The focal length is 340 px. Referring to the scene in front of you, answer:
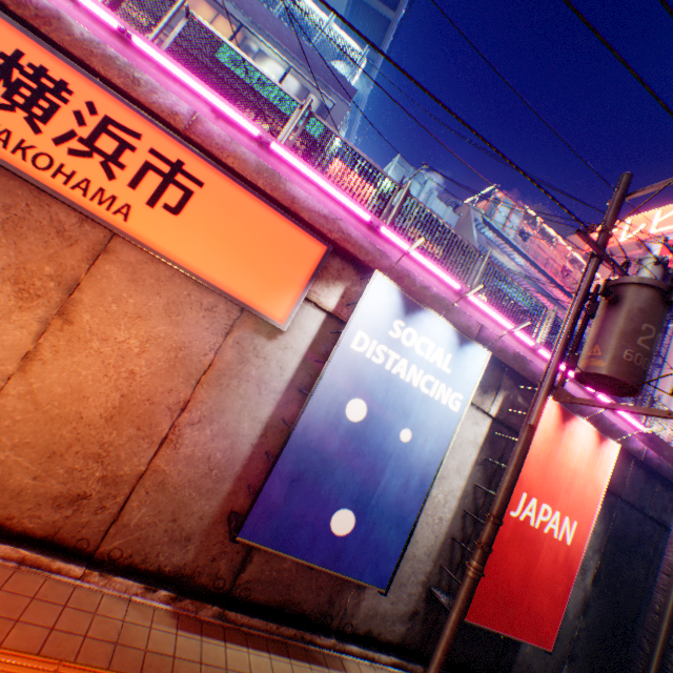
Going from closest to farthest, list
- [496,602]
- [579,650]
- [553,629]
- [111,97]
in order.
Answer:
[111,97] < [496,602] < [553,629] < [579,650]

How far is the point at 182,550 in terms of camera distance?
4938 mm

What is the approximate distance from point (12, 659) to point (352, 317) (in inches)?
202

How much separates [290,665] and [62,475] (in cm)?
414

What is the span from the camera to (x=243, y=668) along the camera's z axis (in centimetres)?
437

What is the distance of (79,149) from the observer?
14.6 ft

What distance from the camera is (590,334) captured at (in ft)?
16.6

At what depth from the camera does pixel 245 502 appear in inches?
207

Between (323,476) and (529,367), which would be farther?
(529,367)

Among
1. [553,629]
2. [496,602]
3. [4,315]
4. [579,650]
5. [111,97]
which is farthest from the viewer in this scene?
[579,650]

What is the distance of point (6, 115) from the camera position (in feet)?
13.8

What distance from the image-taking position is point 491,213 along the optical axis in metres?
27.9

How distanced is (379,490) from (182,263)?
15.0ft

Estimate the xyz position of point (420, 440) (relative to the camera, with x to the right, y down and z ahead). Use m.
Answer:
(1.39, 1.73, 5.61)

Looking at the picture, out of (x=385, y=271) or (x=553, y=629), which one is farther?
(x=553, y=629)

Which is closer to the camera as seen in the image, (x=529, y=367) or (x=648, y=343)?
(x=648, y=343)

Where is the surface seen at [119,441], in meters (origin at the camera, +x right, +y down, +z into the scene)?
(-3.02, 1.46, 4.68)

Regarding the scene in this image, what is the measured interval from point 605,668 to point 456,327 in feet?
30.5

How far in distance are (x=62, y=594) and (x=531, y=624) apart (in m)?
7.76

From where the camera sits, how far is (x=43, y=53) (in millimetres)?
4344

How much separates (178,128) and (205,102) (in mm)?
1036

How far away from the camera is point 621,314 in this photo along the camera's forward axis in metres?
4.80

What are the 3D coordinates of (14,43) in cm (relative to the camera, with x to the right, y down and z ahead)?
(-406, -369, 424)
